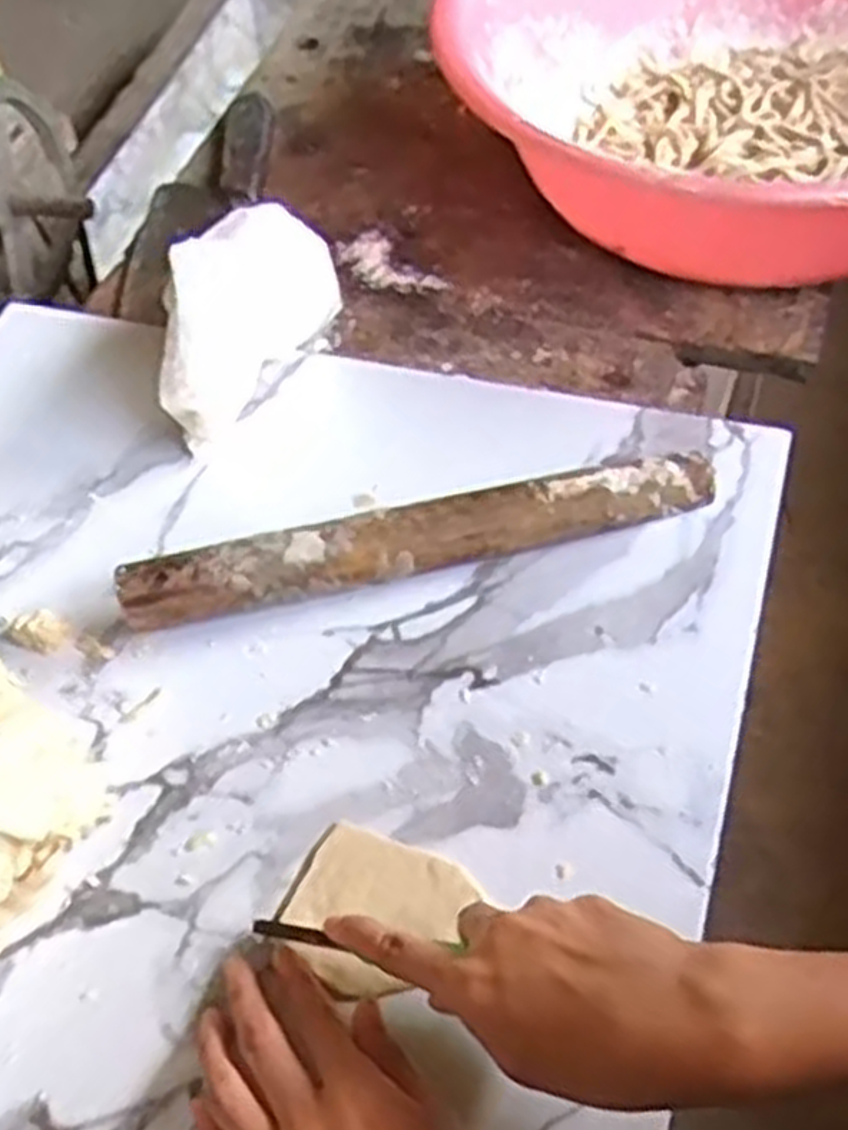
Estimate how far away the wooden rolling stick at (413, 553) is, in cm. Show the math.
Edge pixels: (118, 600), (715, 476)
Physical size ≈ 31.2 cm
Apparent size = sqrt((715 - 118)^2 + (600 - 476)^2) = 610 px
Focal length ≈ 1110 px
Depth = focal length * physical size / apparent size = 1110 * 31.2 / 610 = 56.8 cm
